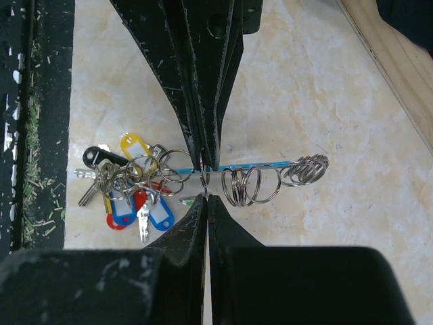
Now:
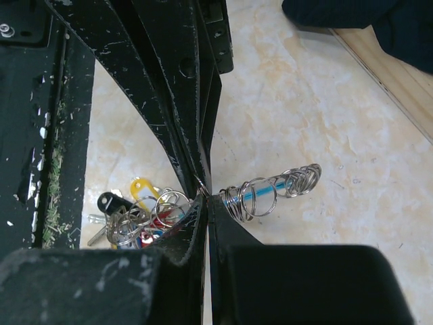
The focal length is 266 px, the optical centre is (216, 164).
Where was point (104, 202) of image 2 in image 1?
[90, 157]
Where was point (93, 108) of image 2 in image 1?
[75, 53]
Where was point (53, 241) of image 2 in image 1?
[35, 196]
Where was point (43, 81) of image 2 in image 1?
[12, 14]
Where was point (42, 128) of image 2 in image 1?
[16, 71]
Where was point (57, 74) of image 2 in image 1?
[28, 7]
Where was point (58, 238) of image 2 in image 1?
[40, 193]
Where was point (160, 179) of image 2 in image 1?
[150, 136]
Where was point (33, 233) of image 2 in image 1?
[13, 187]
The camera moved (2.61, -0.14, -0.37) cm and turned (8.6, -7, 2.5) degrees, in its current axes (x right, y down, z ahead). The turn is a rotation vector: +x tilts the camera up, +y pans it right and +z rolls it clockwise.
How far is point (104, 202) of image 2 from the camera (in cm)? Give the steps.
Same point in image 1: (90, 157)
Lens distortion: small
Corrected for the turn = (90, 157) rotated by (-8.6, 7, -2.5) degrees = (128, 201)
Disparity in x = 128 − 104 = 24 px
Pixels from centre = 128 − 216 = -88 px
Depth = (focal length × move right − pixels from centre × move ahead) / disparity = (266 × 2.61 − (-88) × (-0.37)) / 24 = (694.26 − 32.56) / 24 = 661.7 / 24 = 27.6 cm
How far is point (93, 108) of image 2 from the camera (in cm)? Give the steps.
Same point in image 1: (75, 53)
Lens distortion: small
Corrected for the turn = (75, 53) rotated by (-8.6, 7, -2.5) degrees = (116, 107)
Disparity in x = 116 − 93 = 23 px
Pixels from centre = 116 − 216 = -100 px
Depth = (focal length × move right − pixels from centre × move ahead) / disparity = (266 × 2.61 − (-100) × (-0.37)) / 23 = (694.26 − 37) / 23 = 657.26 / 23 = 28.6 cm
